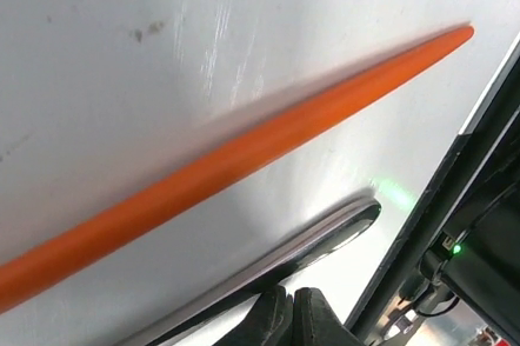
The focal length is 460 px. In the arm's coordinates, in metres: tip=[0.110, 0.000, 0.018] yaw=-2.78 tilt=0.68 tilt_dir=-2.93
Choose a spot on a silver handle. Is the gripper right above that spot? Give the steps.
Silver handle: at (304, 240)
Going straight down, the gripper lands at: (287, 288)
Offset right in the image ≈ 0.007 m
Offset up in the image ≈ 0.020 m
Image right, in the arm's axes = (cos(yaw), sin(yaw)) = (cos(-2.78), sin(-2.78)) = (-0.935, -0.354)
Image up, in the arm's axes = (-sin(yaw), cos(yaw)) = (0.354, -0.935)
Move = offset right × image right + offset up × image up = 0.007 × (-0.935, -0.354) + 0.020 × (0.354, -0.935) = (0.001, -0.021) m
Goal = tip + move = (0.110, 0.000) + (0.001, -0.021) = (0.111, -0.021) m
Length of the move = √(0.001² + (-0.021)²) = 0.021 m
Lined up (within 0.02 m)? 0.021 ≥ 0.02, so no
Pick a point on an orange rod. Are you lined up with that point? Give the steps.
Orange rod: at (221, 170)
Going straight down, the gripper lands at: (287, 288)
Offset right in the image ≈ -0.017 m
Offset up in the image ≈ 0.069 m
Image right, in the arm's axes = (cos(yaw), sin(yaw)) = (cos(-2.78), sin(-2.78)) = (-0.935, -0.354)
Image up, in the arm's axes = (-sin(yaw), cos(yaw)) = (0.354, -0.935)
Move = offset right × image right + offset up × image up = -0.017 × (-0.935, -0.354) + 0.069 × (0.354, -0.935) = (0.040, -0.058) m
Goal = tip + move = (0.110, 0.000) + (0.040, -0.058) = (0.150, -0.058) m
Length of the move = √(0.040² + (-0.058)²) = 0.070 m
Lined up (within 0.02 m)? 0.070 ≥ 0.02, so no
